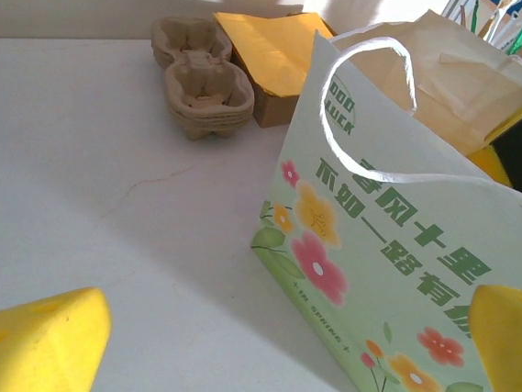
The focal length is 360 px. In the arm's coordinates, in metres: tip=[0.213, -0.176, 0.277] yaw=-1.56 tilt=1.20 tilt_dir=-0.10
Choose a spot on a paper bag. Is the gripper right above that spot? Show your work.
Paper bag: at (472, 86)
Going straight down, the gripper lands: below the image
Gap right in the image ~ 0.147 m
Gap up in the image ~ 0.183 m
Image right, in the arm's axes = (cos(yaw), sin(yaw)) = (cos(-1.56), sin(-1.56)) = (0.011, -1.000)
Image up, in the arm's axes = (-sin(yaw), cos(yaw)) = (1.000, 0.011)
Move = gap right * image right + gap up * image up = 0.147 * (0.011, -1.000) + 0.183 * (1.000, 0.011) = (0.185, -0.145) m
New position = tip + move = (0.213, -0.176) + (0.185, -0.145) = (0.398, -0.321) m
Length of the move = sqrt(0.185**2 + (-0.145)**2) = 0.235 m
Lined up (within 0.02 m)? 0.235 >= 0.02, so no
